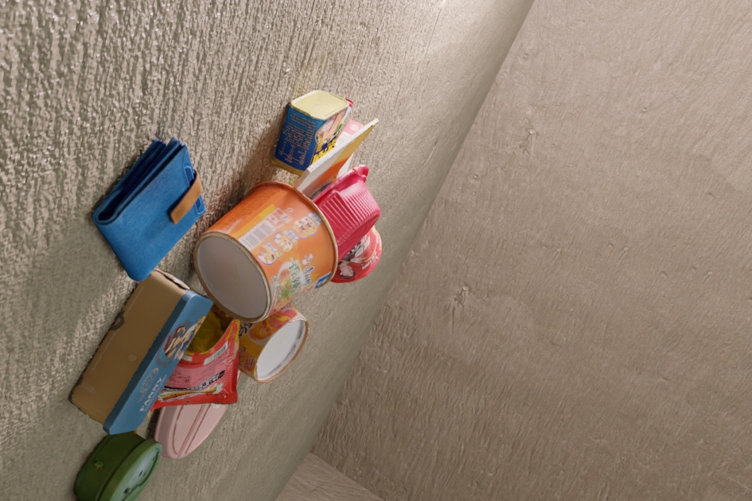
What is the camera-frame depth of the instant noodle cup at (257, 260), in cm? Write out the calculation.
Opposite edges: (215, 304), (319, 209)
True size across the line of sight ~ 16.7 cm
Apparent size = sqrt((319 - 215)**2 + (304 - 209)**2) = 141 px
Focal length ~ 730 px
Distance = focal length * true size / apparent size = 730 * 16.7 / 141 = 86.5 cm
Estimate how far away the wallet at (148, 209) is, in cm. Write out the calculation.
Opposite edges: (189, 153), (108, 246)
True size across the line of sight ~ 11.3 cm
Apparent size = sqrt((189 - 108)**2 + (246 - 153)**2) = 123 px
Distance = focal length * true size / apparent size = 730 * 11.3 / 123 = 67.1 cm
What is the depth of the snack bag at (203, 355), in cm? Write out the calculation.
Opposite edges: (215, 306), (153, 410)
True size across the line of sight ~ 15.5 cm
Apparent size = sqrt((215 - 153)**2 + (410 - 306)**2) = 121 px
Distance = focal length * true size / apparent size = 730 * 15.5 / 121 = 93.5 cm
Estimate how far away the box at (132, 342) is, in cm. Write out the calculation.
Opposite edges: (182, 281), (96, 421)
True size across the line of sight ~ 17.7 cm
Apparent size = sqrt((182 - 96)**2 + (421 - 281)**2) = 164 px
Distance = focal length * true size / apparent size = 730 * 17.7 / 164 = 78.8 cm
